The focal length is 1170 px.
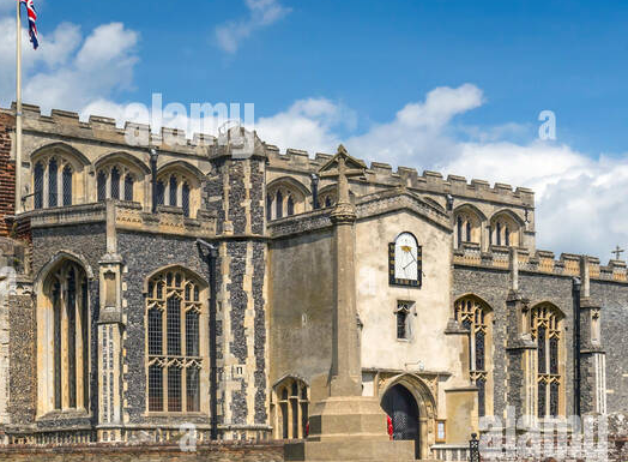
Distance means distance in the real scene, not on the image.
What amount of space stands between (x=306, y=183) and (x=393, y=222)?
10.3 meters

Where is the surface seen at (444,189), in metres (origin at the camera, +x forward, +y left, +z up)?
(56.91, -6.15, 2.03)

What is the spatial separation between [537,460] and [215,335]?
12.0 metres

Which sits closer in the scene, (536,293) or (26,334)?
(26,334)

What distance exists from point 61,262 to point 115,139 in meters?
10.4

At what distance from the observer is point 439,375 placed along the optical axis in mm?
41463

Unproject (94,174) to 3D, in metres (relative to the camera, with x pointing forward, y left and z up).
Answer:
(45.23, 8.61, 2.20)

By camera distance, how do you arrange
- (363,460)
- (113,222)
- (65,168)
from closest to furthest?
(363,460) → (113,222) → (65,168)

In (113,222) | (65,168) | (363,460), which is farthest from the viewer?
(65,168)

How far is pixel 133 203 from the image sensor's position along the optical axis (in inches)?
1447

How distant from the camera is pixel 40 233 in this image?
121 ft

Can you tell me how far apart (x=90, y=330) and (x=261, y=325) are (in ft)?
20.1

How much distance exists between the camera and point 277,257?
132 ft

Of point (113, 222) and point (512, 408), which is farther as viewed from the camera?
point (512, 408)

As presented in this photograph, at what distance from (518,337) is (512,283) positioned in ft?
6.85

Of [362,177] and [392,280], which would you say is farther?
[362,177]

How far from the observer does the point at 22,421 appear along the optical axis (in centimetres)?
3577

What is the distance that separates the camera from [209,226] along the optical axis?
38875mm

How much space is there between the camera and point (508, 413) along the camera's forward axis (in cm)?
4532

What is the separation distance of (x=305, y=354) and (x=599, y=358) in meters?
14.9

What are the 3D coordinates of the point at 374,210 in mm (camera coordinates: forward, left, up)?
(40167, -2015, 703)

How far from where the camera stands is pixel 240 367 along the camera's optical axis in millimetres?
38364

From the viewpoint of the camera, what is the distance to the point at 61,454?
28.5 metres
